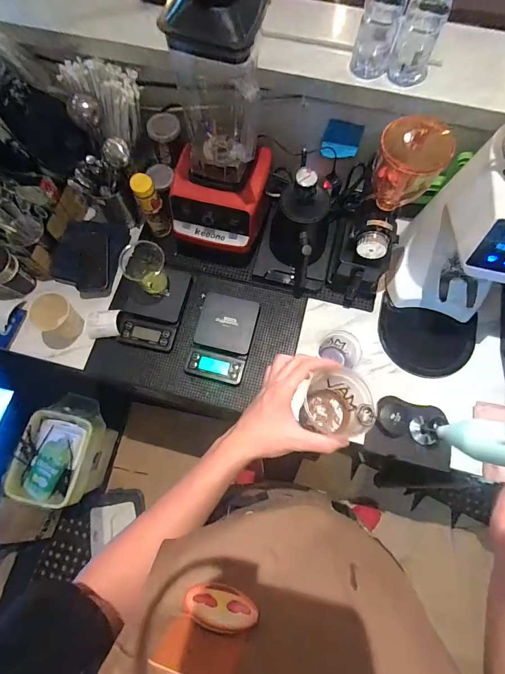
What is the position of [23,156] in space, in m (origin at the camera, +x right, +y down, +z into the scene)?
(-0.494, -0.391, 0.744)

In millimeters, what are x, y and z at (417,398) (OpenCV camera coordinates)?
(350, 131, 730)

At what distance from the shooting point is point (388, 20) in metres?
0.545

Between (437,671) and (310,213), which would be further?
(310,213)

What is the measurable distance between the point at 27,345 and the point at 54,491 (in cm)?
58.9

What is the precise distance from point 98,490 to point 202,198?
121.7 centimetres

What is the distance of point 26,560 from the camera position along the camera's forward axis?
126.2 cm

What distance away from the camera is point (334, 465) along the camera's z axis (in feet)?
4.535

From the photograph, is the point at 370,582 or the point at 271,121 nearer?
the point at 370,582

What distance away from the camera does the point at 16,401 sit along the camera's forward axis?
1053mm

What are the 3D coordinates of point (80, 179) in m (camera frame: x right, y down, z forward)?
(-0.363, -0.333, 0.727)

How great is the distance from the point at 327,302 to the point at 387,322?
0.469ft

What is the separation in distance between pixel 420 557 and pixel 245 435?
1295 mm

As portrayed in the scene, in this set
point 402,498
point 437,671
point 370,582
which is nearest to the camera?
point 437,671

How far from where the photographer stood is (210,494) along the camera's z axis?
0.402 meters

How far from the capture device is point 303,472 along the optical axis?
1369mm

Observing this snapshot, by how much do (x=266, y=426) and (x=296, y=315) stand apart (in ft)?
1.367

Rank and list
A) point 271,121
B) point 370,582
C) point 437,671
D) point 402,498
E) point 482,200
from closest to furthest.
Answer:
point 437,671 < point 370,582 < point 482,200 < point 271,121 < point 402,498

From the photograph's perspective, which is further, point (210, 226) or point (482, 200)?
point (210, 226)

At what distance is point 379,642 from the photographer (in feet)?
0.860

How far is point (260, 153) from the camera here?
0.708m

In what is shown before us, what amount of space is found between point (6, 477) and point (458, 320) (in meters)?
1.351

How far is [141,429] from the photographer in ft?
4.718
